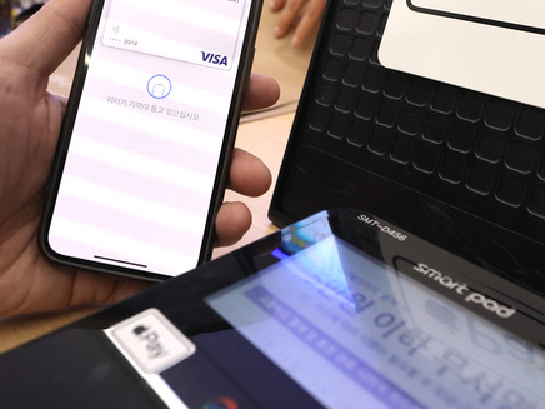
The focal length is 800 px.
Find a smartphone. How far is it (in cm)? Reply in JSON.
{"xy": [153, 109], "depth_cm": 34.4}
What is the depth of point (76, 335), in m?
0.252
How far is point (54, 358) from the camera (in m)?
0.246
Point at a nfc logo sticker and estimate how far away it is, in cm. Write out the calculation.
Location: (150, 342)
Endpoints: (108, 328), (191, 354)
Apparent size = √((191 − 108)² + (354 − 328)²) = 87 px
Actual size ≈ 2.8 cm
Distance from the camera = focal length × actual size ÷ apparent size = 800 × 2.8 ÷ 87 = 25.7 cm
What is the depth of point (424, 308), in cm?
26.5
